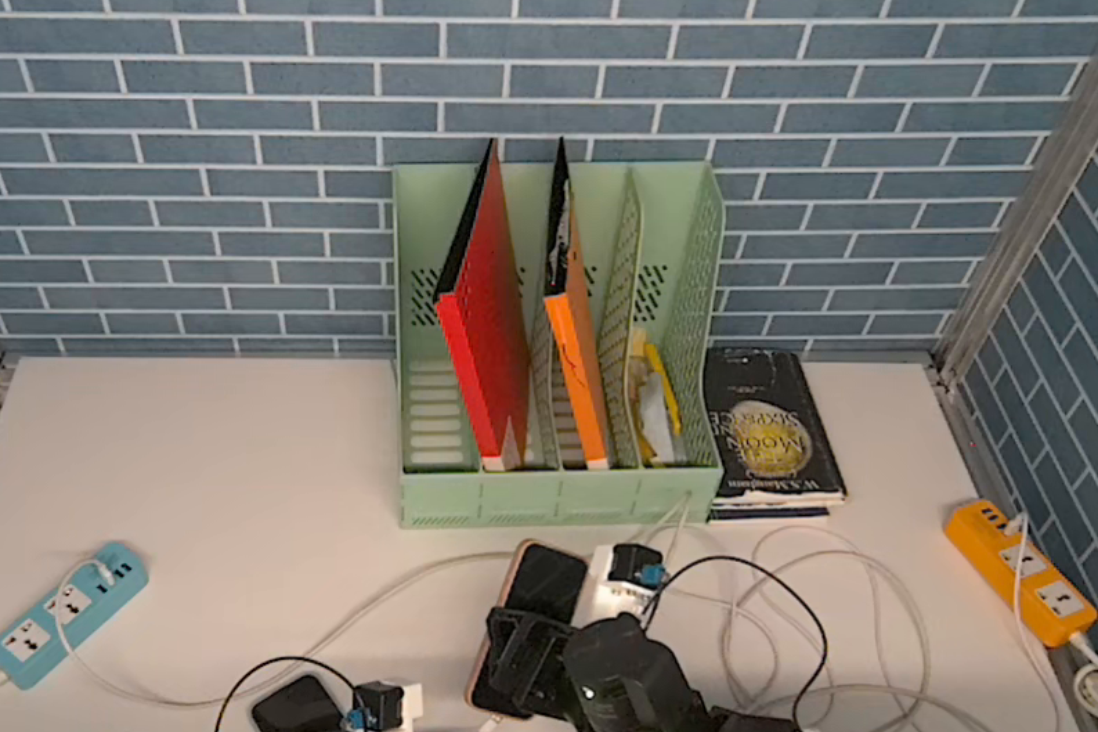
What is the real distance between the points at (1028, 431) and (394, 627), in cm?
74.1
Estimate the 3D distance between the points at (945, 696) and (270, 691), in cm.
63.2
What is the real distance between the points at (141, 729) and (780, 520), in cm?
67.9
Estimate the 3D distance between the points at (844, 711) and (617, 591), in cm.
33.2
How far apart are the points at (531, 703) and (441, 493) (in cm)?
31.0
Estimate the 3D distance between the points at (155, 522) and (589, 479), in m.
0.46
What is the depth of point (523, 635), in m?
0.77
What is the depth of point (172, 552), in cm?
104.6
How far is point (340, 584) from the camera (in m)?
1.02
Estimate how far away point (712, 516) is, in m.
1.08
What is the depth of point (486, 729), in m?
0.86
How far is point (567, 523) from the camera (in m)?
1.07
